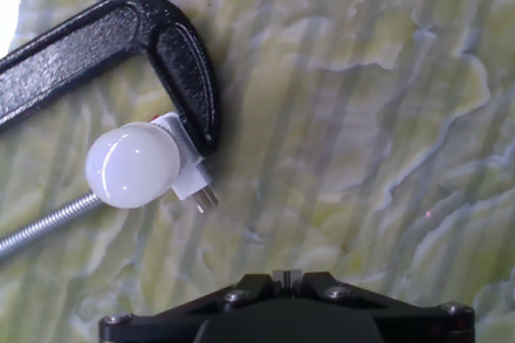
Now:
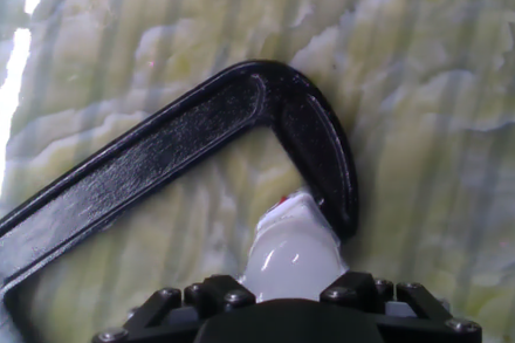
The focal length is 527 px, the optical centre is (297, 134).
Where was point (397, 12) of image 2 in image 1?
out of view
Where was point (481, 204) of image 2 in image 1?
[330, 134]
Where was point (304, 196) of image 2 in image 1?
[171, 114]
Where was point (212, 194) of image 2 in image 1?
[94, 112]
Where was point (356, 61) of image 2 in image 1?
[229, 1]
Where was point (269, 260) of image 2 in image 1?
[112, 155]
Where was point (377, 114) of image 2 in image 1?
[246, 49]
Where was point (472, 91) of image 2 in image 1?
[328, 35]
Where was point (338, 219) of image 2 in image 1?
[202, 138]
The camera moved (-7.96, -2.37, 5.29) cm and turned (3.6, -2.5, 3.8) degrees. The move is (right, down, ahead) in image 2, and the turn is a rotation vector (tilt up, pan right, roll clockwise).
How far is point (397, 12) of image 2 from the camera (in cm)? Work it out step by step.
Same point in image 1: out of view, so can't triangulate
Depth by eye ≈ 35.3 cm
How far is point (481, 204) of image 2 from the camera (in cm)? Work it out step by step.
Same point in image 1: (330, 134)
Lens distortion: small
With the camera's turn undone = (330, 134) rotated by (-3.6, 2.5, -3.8) degrees = (354, 164)
Shift in x = 354 - 481 = -127 px
Pixels from centre = 354 - 297 = 57 px
Depth = (focal length · move right - pixels from centre · move ahead) / shift = (527 · (-7.96) - 57 · 5.29) / (-127) = (-4194.92 - 301.53) / (-127) = -4496.45 / (-127) = 35.4 cm
